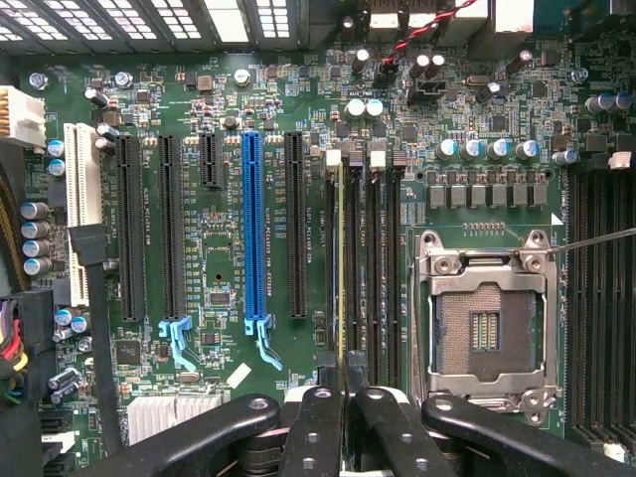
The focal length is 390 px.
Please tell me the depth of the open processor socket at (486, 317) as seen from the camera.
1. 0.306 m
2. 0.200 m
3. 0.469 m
2
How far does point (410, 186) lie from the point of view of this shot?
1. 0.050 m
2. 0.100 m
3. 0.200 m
3
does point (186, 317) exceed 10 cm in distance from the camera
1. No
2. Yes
2
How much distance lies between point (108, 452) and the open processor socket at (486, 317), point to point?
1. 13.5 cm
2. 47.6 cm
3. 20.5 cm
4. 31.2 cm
3
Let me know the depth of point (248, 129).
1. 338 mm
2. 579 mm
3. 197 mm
3
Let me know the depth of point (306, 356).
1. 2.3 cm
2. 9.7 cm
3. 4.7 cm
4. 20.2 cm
4
